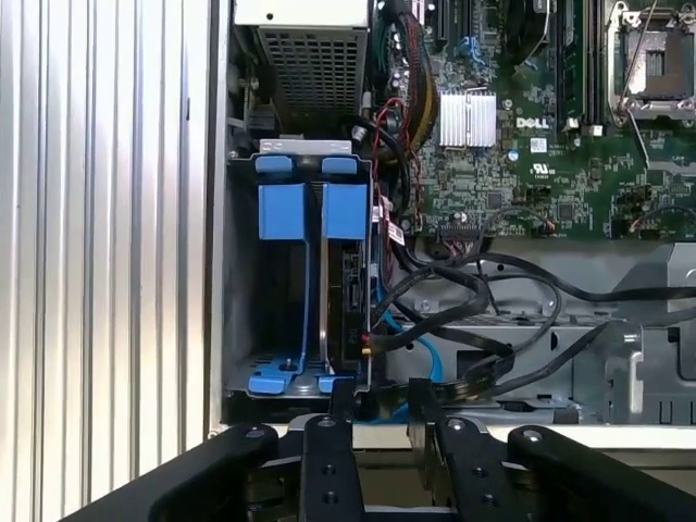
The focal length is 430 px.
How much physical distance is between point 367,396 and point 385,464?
0.103ft

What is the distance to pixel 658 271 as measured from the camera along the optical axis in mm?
272

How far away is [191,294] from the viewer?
0.361 meters

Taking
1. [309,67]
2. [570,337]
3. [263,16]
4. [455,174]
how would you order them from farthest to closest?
[455,174] > [570,337] > [309,67] > [263,16]

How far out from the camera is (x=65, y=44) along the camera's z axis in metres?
0.362

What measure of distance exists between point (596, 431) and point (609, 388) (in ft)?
0.131

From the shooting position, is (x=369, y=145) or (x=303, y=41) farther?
(x=369, y=145)

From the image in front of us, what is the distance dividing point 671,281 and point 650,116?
154 mm

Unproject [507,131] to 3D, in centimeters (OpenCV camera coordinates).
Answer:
(12.9, -11.0, 34.6)

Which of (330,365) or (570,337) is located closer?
(330,365)

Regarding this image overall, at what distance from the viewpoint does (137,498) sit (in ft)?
0.244

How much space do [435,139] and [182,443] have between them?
32.4 centimetres

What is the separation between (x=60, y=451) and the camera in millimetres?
353

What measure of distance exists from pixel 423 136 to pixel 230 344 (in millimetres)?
182

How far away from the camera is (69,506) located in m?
0.353

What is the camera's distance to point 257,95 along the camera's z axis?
0.764ft

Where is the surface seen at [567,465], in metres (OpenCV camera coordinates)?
(0.042, 0.038, 0.082)

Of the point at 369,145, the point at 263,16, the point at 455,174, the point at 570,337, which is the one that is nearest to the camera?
the point at 263,16

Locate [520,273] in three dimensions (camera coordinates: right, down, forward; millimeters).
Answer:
(144, 6, 358)

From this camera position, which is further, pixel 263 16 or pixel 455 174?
pixel 455 174

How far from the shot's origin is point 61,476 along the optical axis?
1.158 feet

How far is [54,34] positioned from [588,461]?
1.543 ft

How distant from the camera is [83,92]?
0.362 m
